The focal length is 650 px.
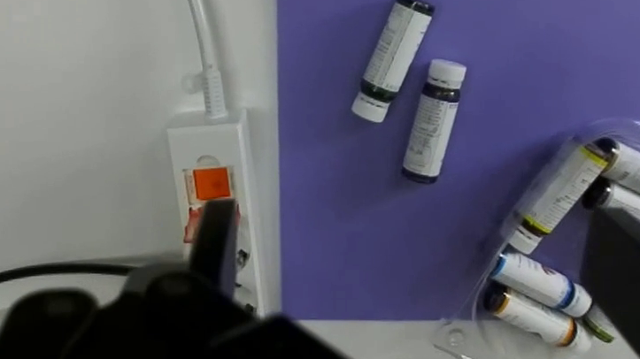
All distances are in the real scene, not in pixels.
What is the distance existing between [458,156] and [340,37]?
114 mm

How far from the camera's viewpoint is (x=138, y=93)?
1.383ft

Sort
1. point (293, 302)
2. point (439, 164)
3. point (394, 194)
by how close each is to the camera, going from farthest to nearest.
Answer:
point (293, 302) → point (394, 194) → point (439, 164)

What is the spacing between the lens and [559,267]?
1.548 feet

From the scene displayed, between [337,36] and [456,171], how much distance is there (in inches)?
4.84

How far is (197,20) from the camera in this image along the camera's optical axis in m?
0.395

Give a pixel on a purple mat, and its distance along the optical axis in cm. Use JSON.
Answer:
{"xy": [544, 34], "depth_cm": 41.3}

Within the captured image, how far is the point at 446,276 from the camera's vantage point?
1.562ft

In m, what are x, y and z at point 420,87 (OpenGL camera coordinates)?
(0.065, 0.060, -0.424)

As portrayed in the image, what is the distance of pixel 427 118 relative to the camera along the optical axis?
0.409 meters

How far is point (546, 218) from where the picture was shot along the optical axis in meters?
0.410

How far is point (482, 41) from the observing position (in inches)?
16.28

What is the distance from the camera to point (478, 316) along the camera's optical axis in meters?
0.488

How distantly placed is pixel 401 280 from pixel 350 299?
3.9 centimetres

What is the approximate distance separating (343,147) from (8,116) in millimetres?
226

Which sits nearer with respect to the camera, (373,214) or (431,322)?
(373,214)

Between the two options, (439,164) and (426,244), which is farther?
(426,244)

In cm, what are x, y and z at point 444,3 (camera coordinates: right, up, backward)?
(7.8, 11.0, -40.4)
